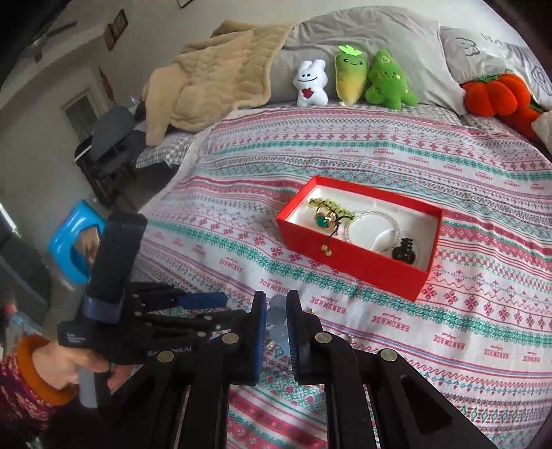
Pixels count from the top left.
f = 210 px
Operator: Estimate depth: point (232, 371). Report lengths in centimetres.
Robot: 6.5 centimetres.
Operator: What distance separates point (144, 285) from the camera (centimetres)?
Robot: 19.1 centimetres.
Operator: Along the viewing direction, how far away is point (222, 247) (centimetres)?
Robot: 29.3 centimetres.
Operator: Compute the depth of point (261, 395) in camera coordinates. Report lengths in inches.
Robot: 6.3 inches.
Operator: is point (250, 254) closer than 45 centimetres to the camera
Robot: Yes.
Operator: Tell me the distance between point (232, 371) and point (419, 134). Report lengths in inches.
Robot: 19.1 inches.
